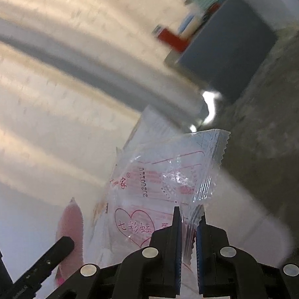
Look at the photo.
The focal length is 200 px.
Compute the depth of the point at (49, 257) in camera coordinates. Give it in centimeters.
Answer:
The distance from the camera to the point at (49, 257) is 17 centimeters.
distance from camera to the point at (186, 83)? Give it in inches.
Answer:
The point at (186, 83) has a depth from the camera of 46 inches.
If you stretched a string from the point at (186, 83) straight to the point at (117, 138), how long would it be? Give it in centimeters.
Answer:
The point at (117, 138) lies at a distance from the point at (186, 83) of about 53 centimeters.
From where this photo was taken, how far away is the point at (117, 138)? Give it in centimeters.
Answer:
The estimated depth of the point at (117, 138) from the camera is 120 centimeters.
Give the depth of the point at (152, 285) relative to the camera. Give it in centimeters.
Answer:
The distance between the lens and the point at (152, 285) is 6 centimeters.
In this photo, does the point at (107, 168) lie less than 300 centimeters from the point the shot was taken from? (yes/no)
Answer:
yes
